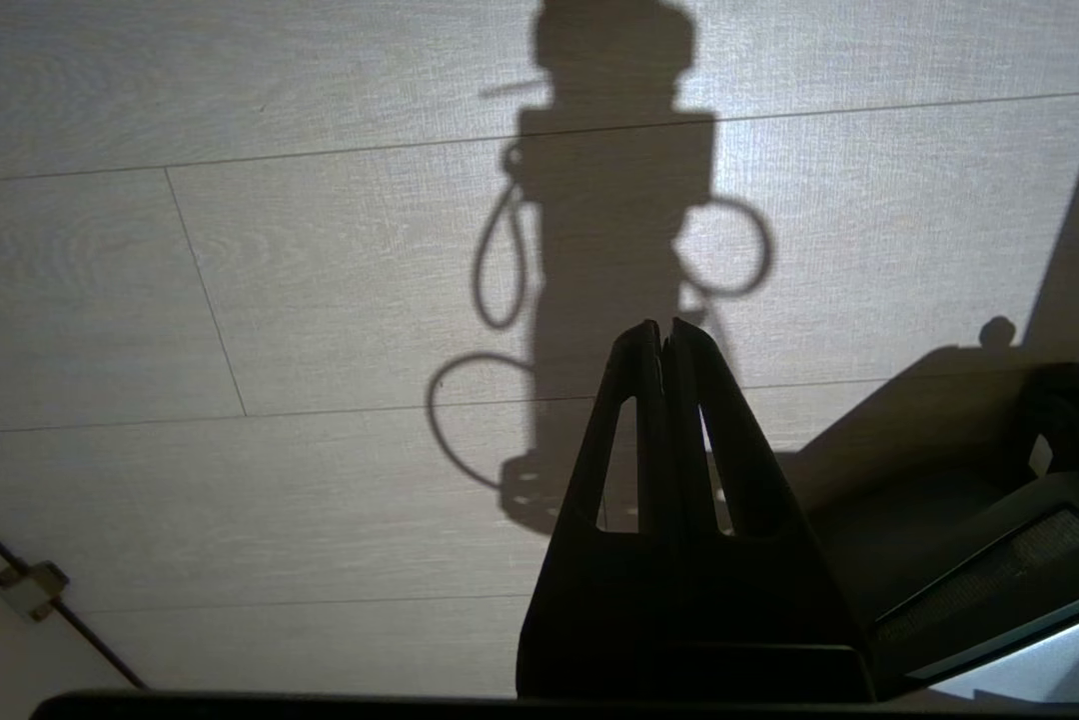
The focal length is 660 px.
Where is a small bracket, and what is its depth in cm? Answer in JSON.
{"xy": [29, 589], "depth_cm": 57.6}
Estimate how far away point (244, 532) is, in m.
0.576
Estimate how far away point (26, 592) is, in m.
0.574
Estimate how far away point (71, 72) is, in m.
0.427
